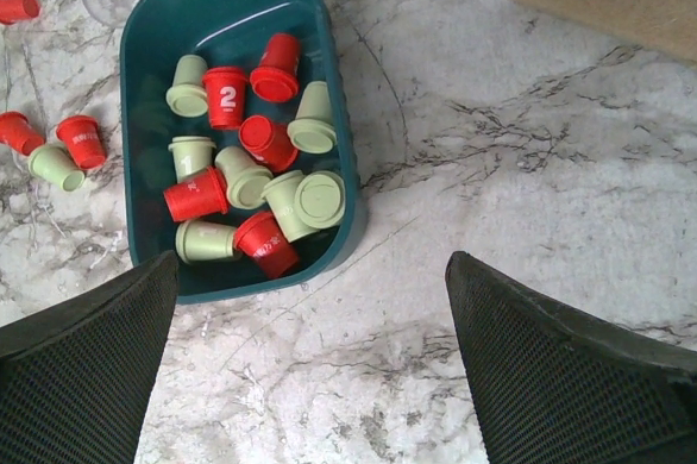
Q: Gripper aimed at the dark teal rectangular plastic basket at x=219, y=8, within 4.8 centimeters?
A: no
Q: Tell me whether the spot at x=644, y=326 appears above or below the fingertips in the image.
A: below
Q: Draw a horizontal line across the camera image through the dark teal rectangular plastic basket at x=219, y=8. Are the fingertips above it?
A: no
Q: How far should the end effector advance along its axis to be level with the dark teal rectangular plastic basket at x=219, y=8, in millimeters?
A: 287 millimeters
